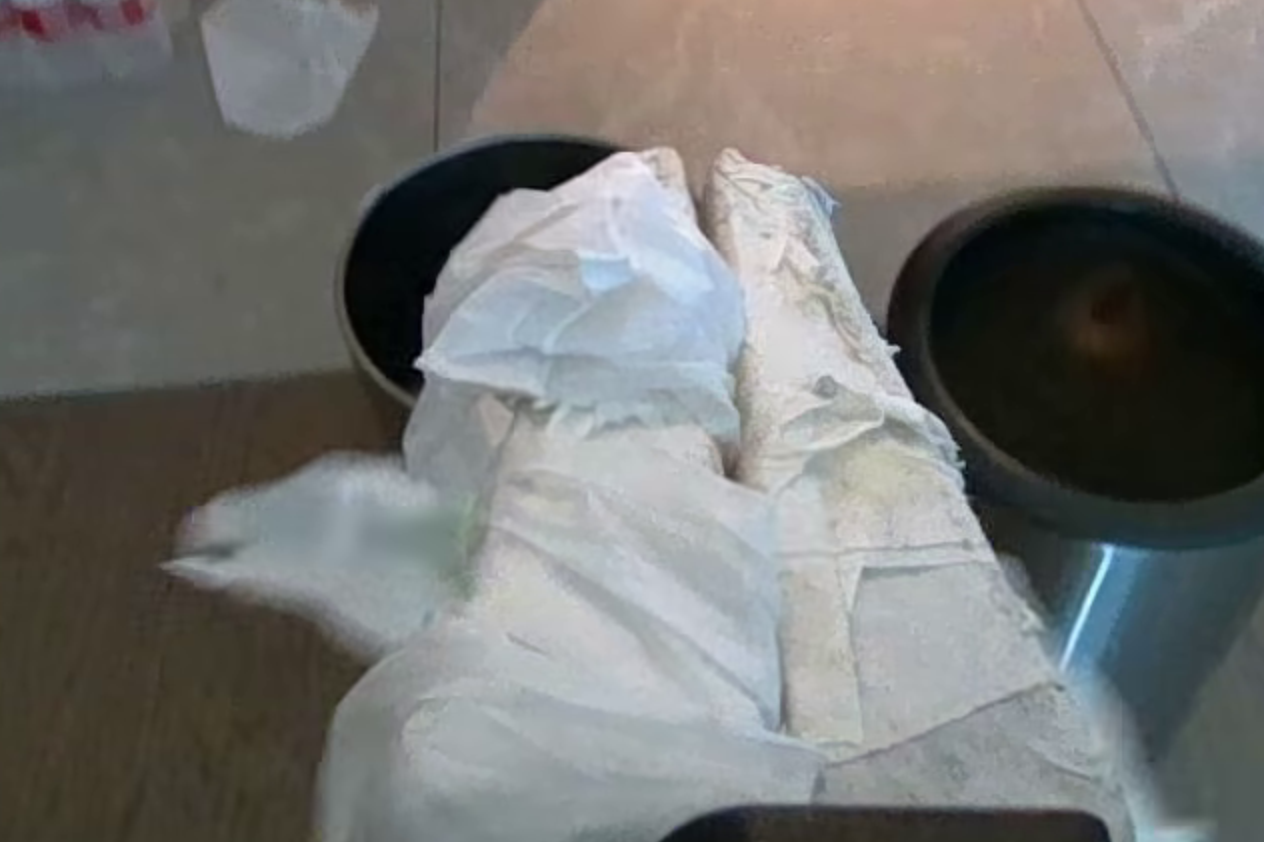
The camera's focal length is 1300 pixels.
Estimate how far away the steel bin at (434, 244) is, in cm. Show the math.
Real size ≈ 15.4 cm
Edge pixels: (349, 348), (525, 135)
Size in pixels = √((525 - 349)² + (348 - 135)²) = 276 px
Distance = focal length × real size / size in pixels = 1300 × 15.4 / 276 = 72.5 cm
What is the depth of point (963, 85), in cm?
115.3
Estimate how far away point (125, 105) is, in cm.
120.8
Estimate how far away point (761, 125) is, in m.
1.14
